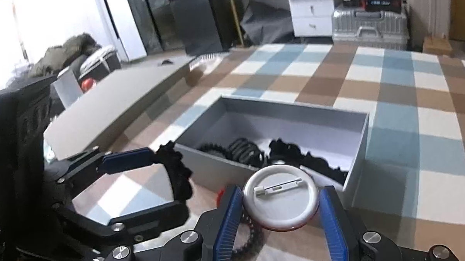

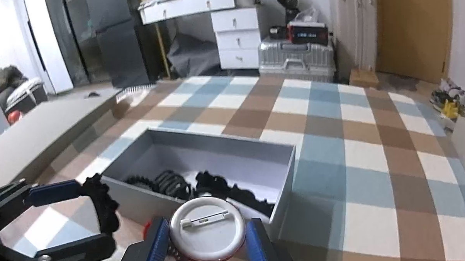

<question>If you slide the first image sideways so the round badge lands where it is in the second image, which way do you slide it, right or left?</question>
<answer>left</answer>
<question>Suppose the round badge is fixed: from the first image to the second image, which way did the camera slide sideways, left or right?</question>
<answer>right</answer>
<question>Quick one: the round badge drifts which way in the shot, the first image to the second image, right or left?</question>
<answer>left</answer>
